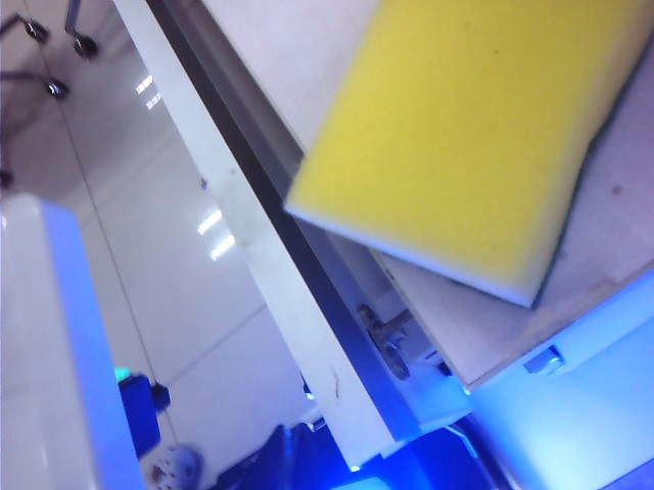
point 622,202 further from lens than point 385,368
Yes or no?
no
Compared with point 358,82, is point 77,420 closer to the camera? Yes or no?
no
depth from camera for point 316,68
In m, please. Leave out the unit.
0.180
